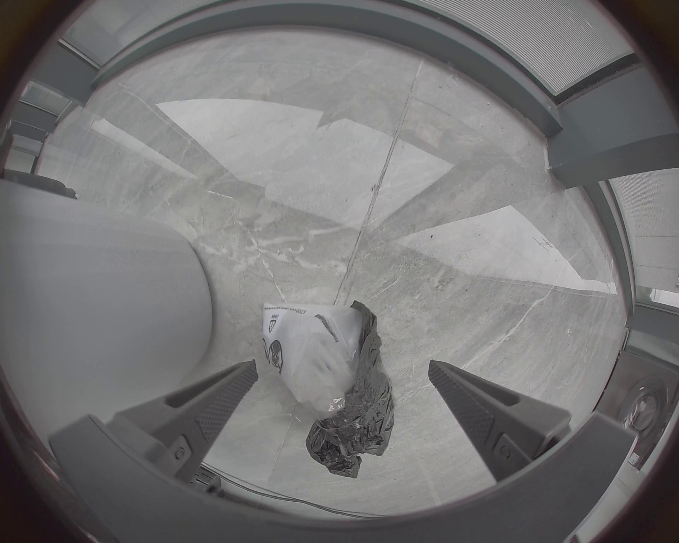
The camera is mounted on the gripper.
Which is farther out, the point at 304,386 or the point at 247,261?
Answer: point at 247,261
Depth estimate for the point at 353,182, please. (in centimetres) No need to be exact.
Answer: 17
Give me the depth of the point at 483,158. (in centimetres) No need to be exact.
Answer: 17
how far is the point at 304,386 from the point at 483,158 in real life
(in centimetres) No need to be exact.
Answer: 30
What's the depth to the point at 185,241 (centimetres)? No need to be exact.
Answer: 16
please estimate depth for the point at 288,395
(in centimetres) No need to be exact.
Answer: 18
Please report the distance between the lens and the point at 400,412. (in centimetres) No need to be exact.
Answer: 19
